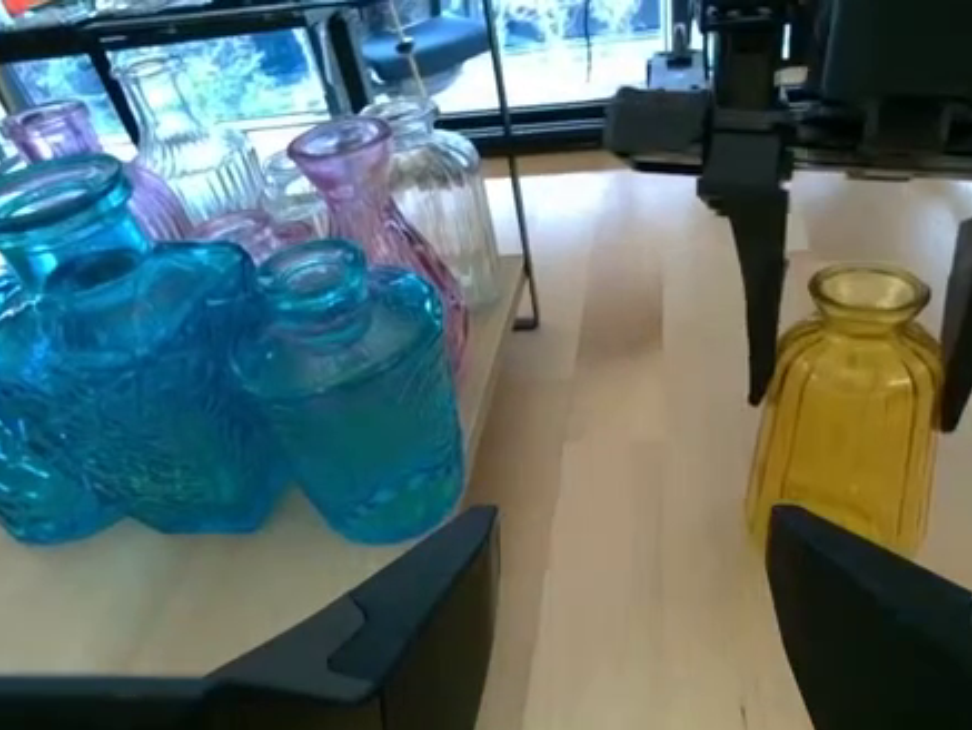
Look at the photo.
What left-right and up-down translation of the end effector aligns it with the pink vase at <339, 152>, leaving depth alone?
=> 8.7 cm to the left; 5.4 cm up.
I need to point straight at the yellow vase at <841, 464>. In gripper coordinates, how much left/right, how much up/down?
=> 8.3 cm to the right; 4.5 cm down.
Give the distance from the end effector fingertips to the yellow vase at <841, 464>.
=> 15.6 cm.
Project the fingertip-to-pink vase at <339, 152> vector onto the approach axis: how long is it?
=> 16.0 cm.
